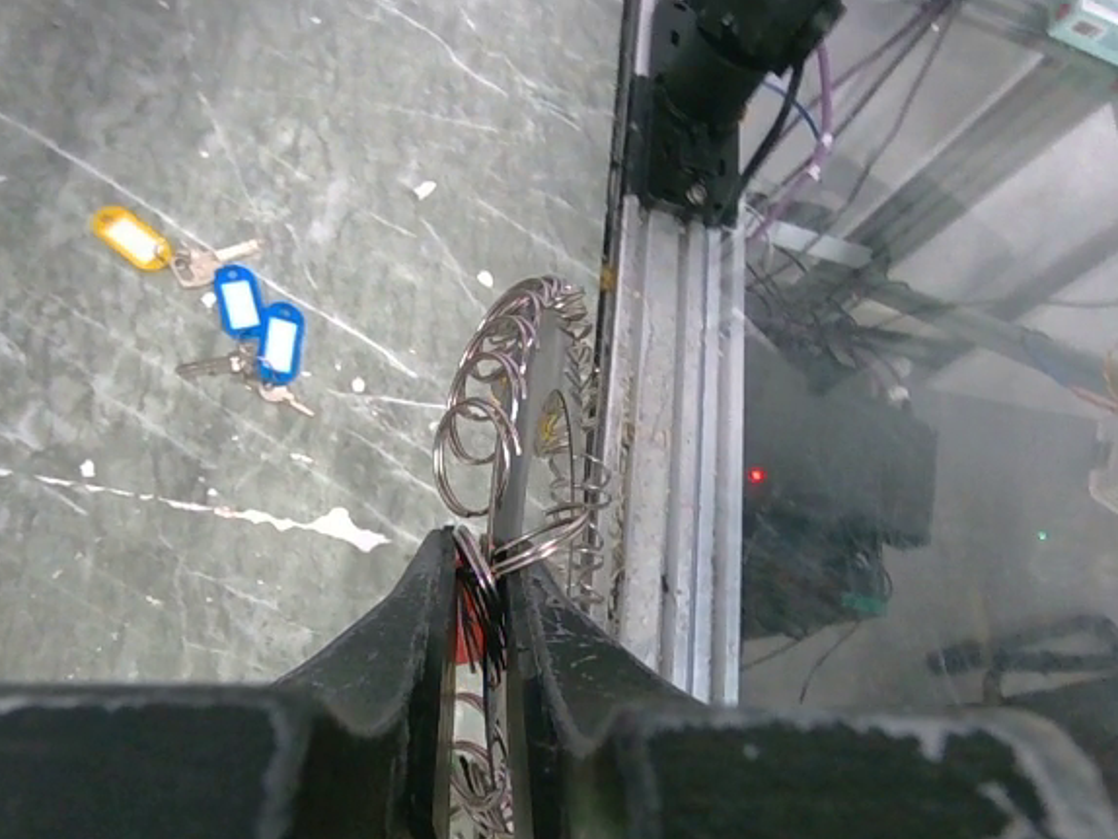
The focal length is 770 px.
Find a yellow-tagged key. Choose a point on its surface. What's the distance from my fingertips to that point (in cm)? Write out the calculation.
Where the fingertips would meet: pixel (499, 557), depth ~ 14.9 cm
Yellow-tagged key: pixel (115, 226), depth ~ 41.8 cm
Forward = object depth - fingertip depth = 41.8 - 14.9 = 26.9 cm
Right of the fingertips ~ -21.0 cm
Down from the fingertips ~ -14.8 cm
Distance = sqrt(forward**2 + right**2 + down**2) = sqrt(26.9**2 + (-21.0)**2 + (-14.8)**2) = 37.2 cm
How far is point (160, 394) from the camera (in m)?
0.395
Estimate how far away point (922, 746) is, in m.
0.033
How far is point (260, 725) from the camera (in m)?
0.036
